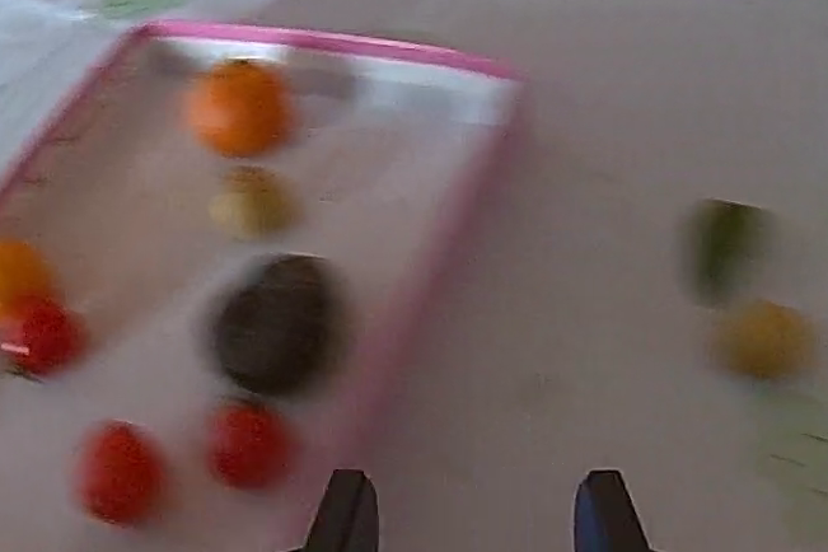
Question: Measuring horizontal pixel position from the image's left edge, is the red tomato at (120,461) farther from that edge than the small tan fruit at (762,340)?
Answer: no

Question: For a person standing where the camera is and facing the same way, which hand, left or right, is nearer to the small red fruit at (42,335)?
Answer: left

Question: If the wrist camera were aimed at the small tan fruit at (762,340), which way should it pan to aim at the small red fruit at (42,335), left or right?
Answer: left

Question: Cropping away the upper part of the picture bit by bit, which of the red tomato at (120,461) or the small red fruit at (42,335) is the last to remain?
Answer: the red tomato

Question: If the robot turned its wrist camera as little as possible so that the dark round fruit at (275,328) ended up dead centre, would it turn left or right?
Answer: left

